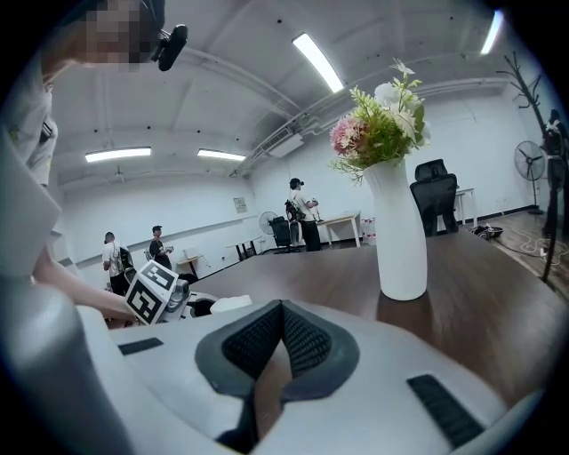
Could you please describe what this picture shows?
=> A wide-angle view from a gripper shows a white vase of flowers on a dark brown table, with several people, desks and office chairs in a white-walled room behind it.
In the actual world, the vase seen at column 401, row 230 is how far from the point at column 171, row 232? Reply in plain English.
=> From the vase seen at column 401, row 230 to the point at column 171, row 232 it is 3.92 m.
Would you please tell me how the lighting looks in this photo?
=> The room is evenly lit by bright fluorescent ceiling lights.
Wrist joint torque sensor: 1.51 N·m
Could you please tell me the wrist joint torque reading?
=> 1.51 N·m
